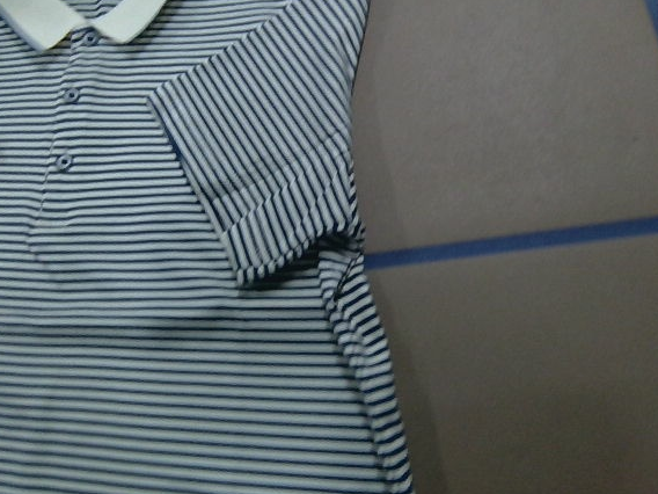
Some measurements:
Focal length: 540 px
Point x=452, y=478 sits 10.4 inches from the camera.
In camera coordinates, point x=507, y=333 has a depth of 11.0 inches.
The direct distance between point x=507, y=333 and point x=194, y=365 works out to 6.8 inches.
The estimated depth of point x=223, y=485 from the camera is 11.0 inches.
